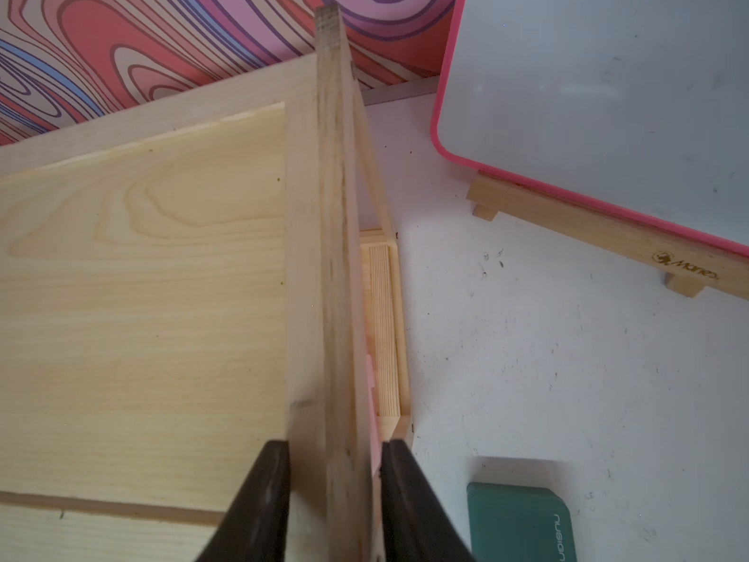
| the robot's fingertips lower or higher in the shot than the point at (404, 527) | higher |
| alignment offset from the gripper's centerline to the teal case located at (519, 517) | right by 5.2 inches and down by 6.5 inches |
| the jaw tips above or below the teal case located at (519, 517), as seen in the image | above |
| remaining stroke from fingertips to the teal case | 3.0 inches |
